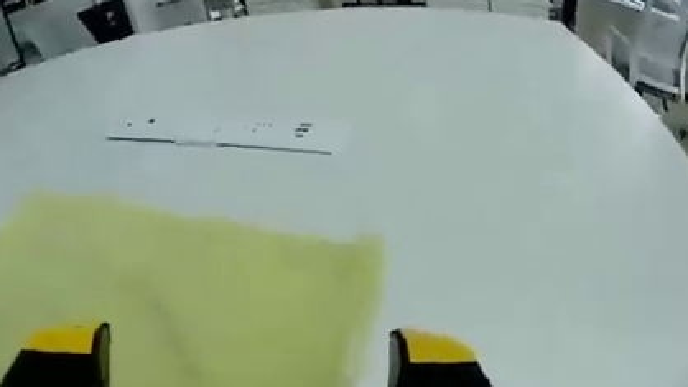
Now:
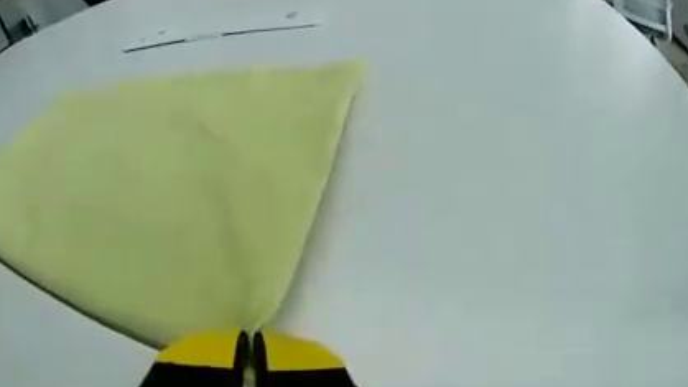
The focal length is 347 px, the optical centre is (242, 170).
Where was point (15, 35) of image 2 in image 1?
[24, 53]
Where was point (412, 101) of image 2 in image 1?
[438, 316]
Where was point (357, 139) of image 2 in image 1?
[365, 377]
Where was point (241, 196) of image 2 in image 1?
out of view
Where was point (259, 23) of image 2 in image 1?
[265, 131]
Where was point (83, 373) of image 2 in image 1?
out of view
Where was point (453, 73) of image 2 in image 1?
[491, 263]
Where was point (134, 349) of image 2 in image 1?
out of view
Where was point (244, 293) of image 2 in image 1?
out of view
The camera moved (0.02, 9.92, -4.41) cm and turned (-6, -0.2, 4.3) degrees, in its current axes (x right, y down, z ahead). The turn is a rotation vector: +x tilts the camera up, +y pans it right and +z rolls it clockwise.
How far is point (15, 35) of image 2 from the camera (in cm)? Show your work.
Match in image 1: (24, 53)
Lens distortion: too large to triangulate
Estimated depth ≈ 500.0 cm
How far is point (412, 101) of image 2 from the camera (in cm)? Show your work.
Match in image 1: (438, 316)
Lens distortion: too large to triangulate
Estimated depth ≈ 20.5 cm
